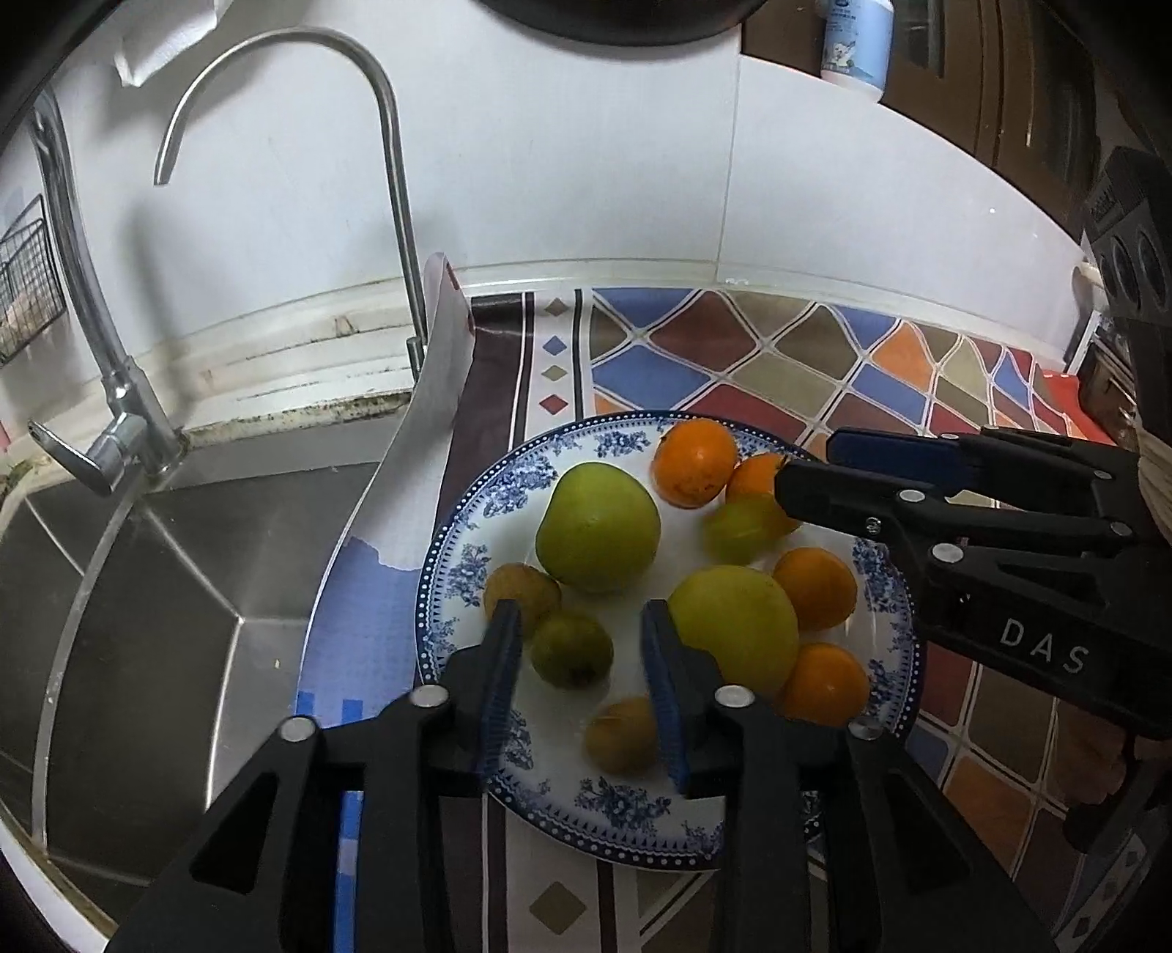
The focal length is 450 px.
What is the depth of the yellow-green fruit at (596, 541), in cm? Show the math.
Physical span ≈ 4.6 cm
Edges: (578, 588), (625, 472)
Span in pixels = √((625 − 578)² + (588 − 472)²) = 125 px
Distance from the camera = focal length × physical span ÷ span in pixels = 450 × 4.6 ÷ 125 = 16.6 cm
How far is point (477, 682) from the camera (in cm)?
8.8
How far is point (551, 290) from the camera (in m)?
0.303
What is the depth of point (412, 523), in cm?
20.9
